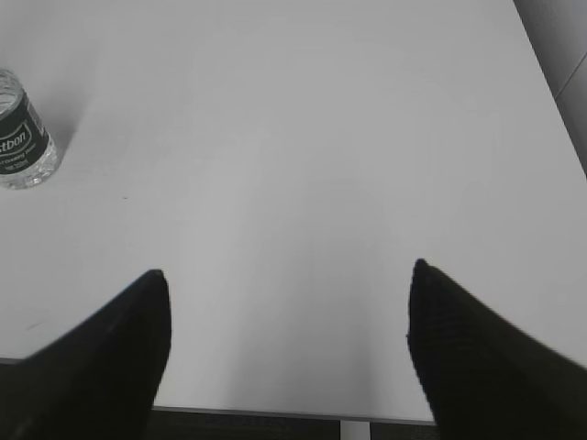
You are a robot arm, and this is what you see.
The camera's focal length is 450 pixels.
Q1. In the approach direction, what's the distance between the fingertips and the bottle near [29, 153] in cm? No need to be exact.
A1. 25 cm

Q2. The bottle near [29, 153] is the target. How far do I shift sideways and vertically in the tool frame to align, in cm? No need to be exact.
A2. left 20 cm, down 4 cm

